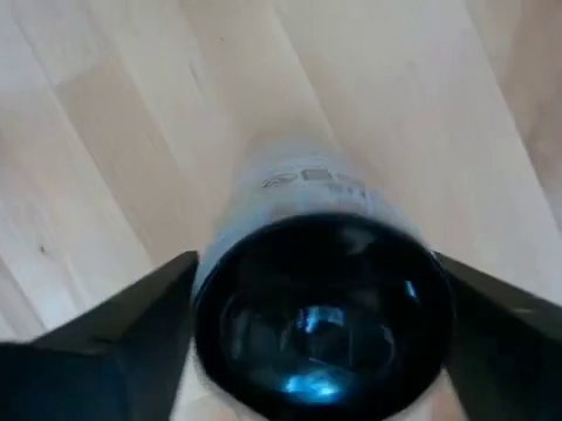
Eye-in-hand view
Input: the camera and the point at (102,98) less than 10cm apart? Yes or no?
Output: no
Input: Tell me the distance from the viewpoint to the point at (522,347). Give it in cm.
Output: 6.8cm
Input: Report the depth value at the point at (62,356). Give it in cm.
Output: 4.5cm
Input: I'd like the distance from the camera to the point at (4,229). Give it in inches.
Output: 9.8in
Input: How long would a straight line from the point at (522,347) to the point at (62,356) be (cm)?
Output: 7.3cm
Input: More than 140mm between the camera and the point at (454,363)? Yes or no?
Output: no
